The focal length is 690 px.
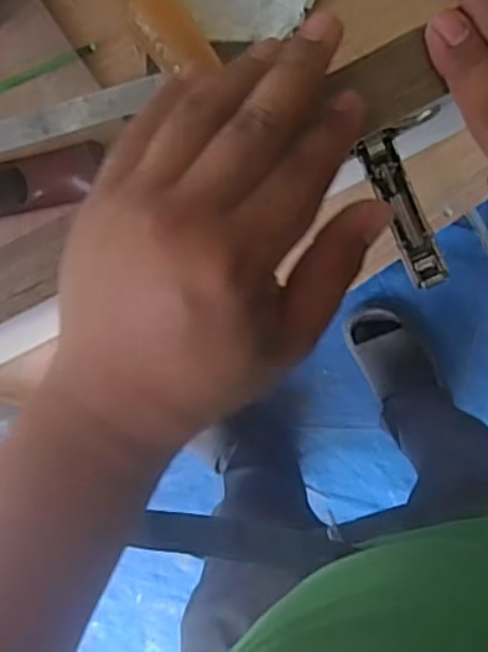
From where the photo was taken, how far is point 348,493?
1274 millimetres

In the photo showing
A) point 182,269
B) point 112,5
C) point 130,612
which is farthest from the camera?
point 130,612

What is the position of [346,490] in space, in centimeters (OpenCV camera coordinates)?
(18.6, 29.4, 127.4)

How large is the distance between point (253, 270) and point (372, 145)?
99mm

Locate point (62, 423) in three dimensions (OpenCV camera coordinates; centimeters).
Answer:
(-6.5, 3.4, 25.7)

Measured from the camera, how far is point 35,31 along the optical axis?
623 mm

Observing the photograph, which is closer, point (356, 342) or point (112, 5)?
point (112, 5)

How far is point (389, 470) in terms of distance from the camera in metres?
1.255

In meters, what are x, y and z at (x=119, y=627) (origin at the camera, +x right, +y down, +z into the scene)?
(-0.241, 0.586, 1.435)

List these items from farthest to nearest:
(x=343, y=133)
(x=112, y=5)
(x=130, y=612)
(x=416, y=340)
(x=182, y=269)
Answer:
1. (x=130, y=612)
2. (x=416, y=340)
3. (x=112, y=5)
4. (x=343, y=133)
5. (x=182, y=269)

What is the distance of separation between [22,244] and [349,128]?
0.144m

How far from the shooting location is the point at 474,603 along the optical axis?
0.986 feet

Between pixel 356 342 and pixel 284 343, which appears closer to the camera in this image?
pixel 284 343

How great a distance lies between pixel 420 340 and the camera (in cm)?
117.3

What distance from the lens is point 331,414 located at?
1.271 meters

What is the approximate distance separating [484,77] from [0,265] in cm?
20.7

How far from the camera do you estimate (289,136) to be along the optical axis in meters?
0.236

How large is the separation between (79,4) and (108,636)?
3.989ft

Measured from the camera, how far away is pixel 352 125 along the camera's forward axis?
25.1cm

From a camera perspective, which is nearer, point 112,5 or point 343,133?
point 343,133

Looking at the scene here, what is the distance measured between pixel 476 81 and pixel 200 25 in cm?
42.7

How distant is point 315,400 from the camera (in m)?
1.268

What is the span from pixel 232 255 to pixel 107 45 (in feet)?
1.566
